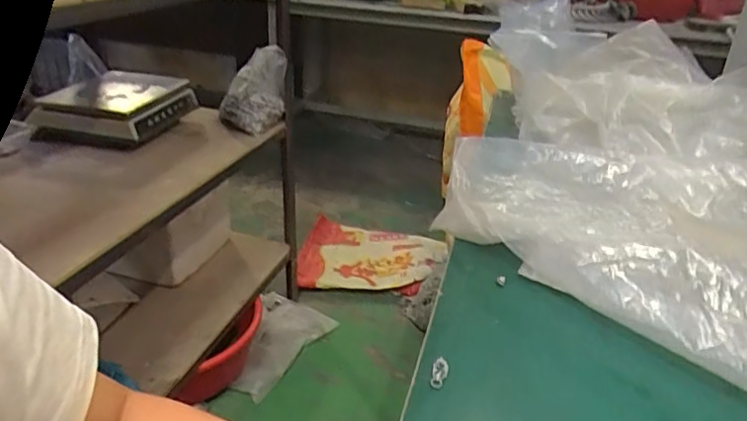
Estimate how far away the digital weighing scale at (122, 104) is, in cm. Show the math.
Edges: (35, 99), (188, 113)
True size ≈ 37.9 cm
Size in pixels = √((188 - 35)² + (113 - 99)²) = 154 px
Focal length ≈ 570 px
Distance = focal length · true size / size in pixels = 570 · 37.9 / 154 = 140.3 cm
